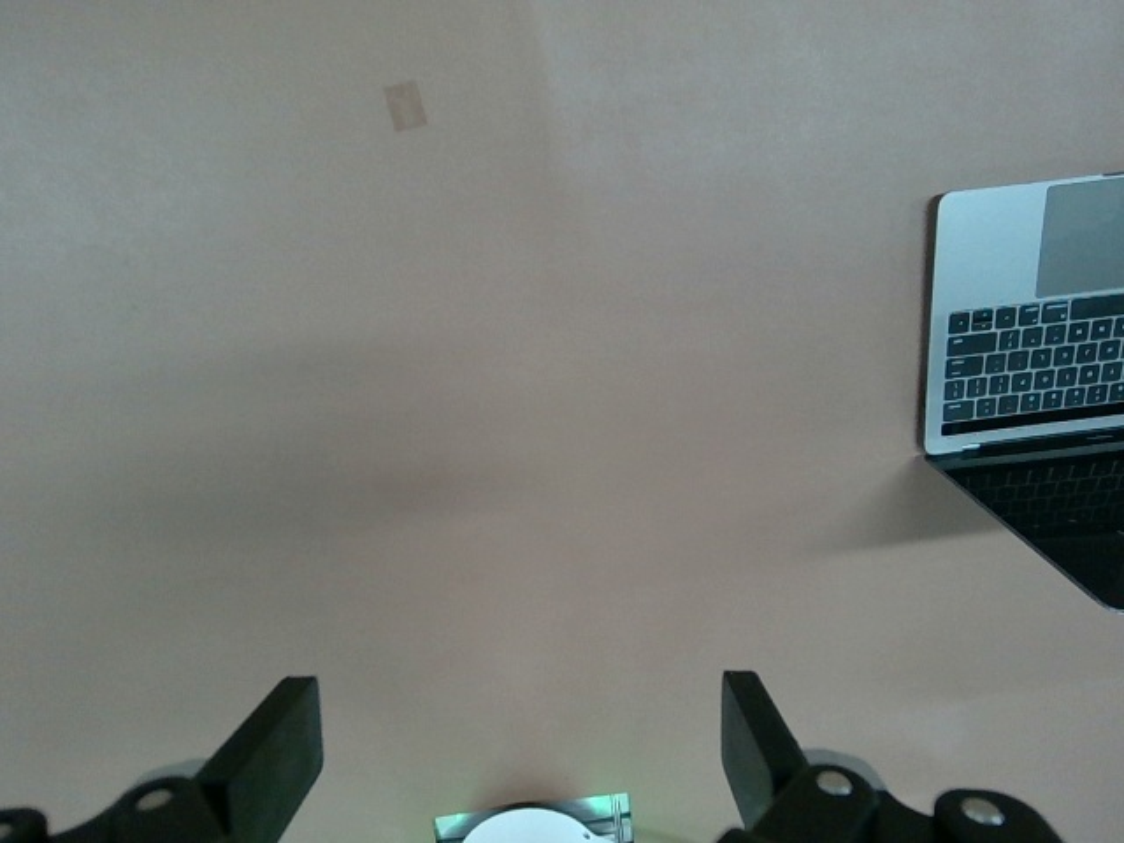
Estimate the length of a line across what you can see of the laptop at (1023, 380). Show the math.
True size ≈ 26.1 cm
Endpoints: (1023, 185), (1023, 538)
Size in the image = 538 - 185 = 353 px
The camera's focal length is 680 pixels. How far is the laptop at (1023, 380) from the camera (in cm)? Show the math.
Depth = focal length × true size / size in the image = 680 × 26.1 / 353 = 50.3 cm
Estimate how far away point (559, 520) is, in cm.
57.3
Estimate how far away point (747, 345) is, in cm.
53.4
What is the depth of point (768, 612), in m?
0.61
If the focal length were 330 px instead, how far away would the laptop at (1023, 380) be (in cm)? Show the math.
Depth = focal length × true size / size in the image = 330 × 26.1 / 353 = 24.4 cm
